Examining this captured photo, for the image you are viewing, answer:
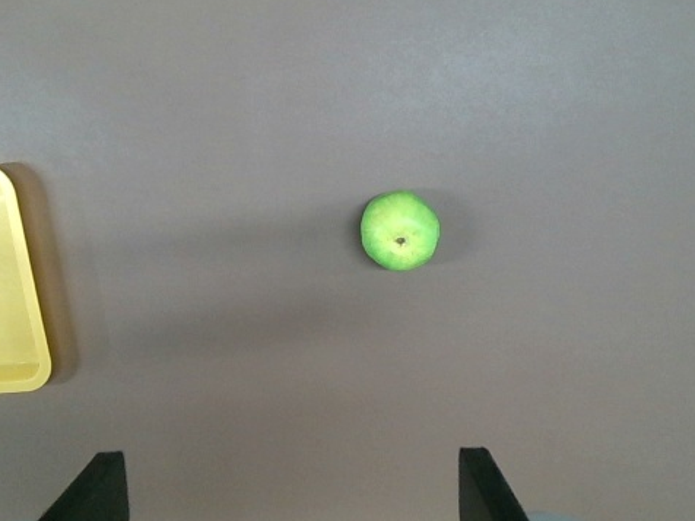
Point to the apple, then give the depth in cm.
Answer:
[400,229], 53.3 cm

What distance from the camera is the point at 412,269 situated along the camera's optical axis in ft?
1.990

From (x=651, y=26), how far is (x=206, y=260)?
50.5 centimetres

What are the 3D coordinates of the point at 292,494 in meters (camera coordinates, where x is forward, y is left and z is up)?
(0.674, 0.066, -0.279)

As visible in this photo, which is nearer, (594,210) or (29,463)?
(594,210)

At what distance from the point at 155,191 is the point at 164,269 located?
87mm

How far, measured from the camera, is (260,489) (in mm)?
676

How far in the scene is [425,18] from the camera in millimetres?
553

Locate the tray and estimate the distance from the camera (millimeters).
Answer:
(32, 298), 615 millimeters

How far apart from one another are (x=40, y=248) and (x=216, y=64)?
0.292 meters

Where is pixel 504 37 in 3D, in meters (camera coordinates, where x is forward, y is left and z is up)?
(0.552, -0.153, 0.218)

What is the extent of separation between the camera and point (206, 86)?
22.90 inches

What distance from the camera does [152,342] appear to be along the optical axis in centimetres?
64.6

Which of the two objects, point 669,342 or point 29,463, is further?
point 29,463

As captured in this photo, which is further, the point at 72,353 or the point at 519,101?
the point at 72,353

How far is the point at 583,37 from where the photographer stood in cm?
54.7

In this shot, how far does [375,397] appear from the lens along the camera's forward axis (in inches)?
25.22

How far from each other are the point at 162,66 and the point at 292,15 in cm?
14.6

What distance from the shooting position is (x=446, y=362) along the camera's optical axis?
2.053 feet
